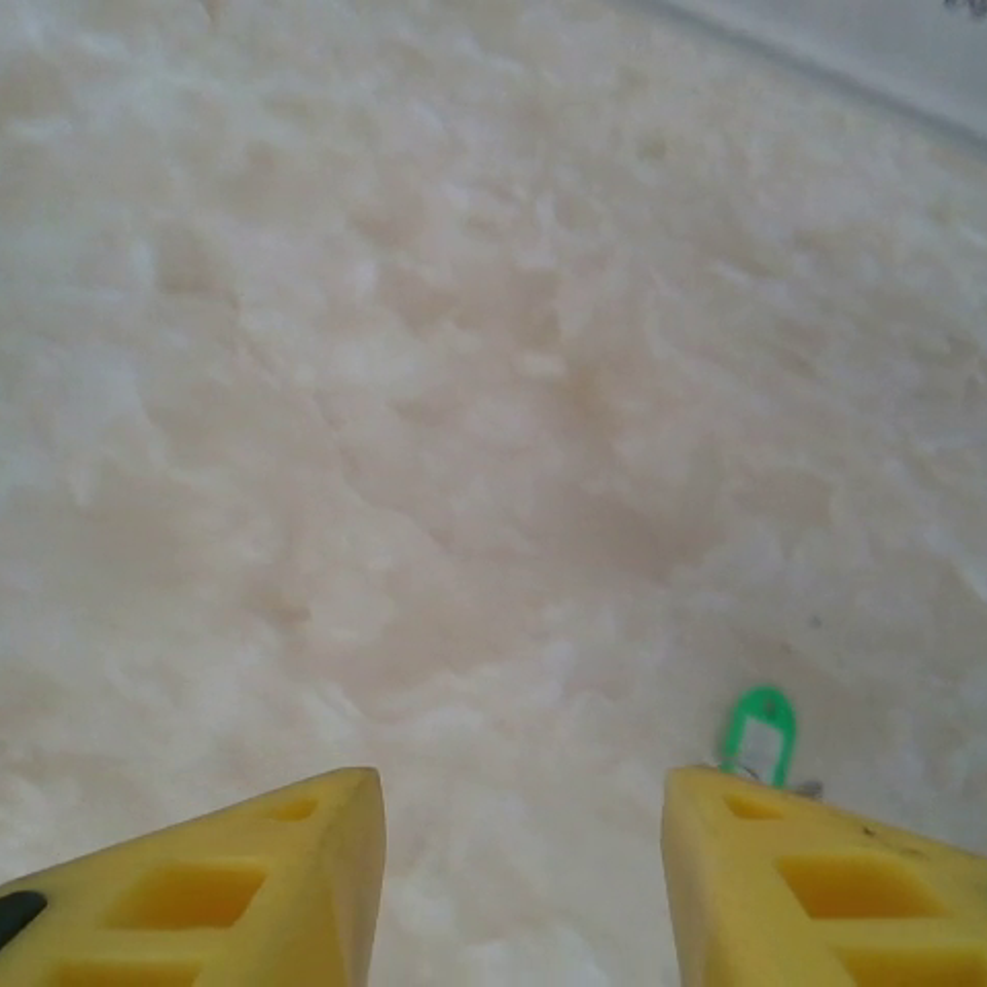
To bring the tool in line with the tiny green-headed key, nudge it right.
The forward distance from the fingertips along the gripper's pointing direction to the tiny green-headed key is 12.6 centimetres.
